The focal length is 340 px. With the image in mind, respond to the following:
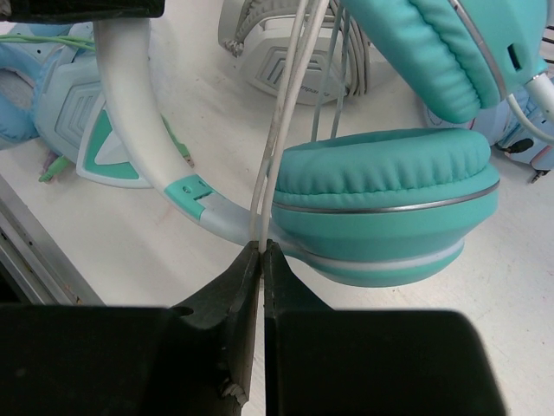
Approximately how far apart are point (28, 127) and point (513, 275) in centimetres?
45.0

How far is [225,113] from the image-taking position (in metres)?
0.36

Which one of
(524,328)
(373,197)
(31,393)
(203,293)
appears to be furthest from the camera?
(524,328)

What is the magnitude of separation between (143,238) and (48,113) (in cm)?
13.7

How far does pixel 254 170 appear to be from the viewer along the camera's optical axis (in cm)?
33.8

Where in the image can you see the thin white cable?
[278, 113]

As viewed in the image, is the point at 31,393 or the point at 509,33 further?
the point at 509,33

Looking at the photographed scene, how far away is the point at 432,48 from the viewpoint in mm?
106

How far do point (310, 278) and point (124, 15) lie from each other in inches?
9.37

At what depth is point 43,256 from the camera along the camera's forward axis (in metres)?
0.36

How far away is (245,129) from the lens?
1.150 feet

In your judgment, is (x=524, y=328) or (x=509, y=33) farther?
(x=524, y=328)

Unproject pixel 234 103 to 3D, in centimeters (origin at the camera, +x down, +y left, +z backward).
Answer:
(-11.6, 4.6, -35.9)

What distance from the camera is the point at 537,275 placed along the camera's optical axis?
286 millimetres

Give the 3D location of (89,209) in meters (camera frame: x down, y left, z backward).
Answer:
(-0.004, 0.195, -0.349)

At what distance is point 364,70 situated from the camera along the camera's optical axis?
28.4cm

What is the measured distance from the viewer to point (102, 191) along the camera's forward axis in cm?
35.3

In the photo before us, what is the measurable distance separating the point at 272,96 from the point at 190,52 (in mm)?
113
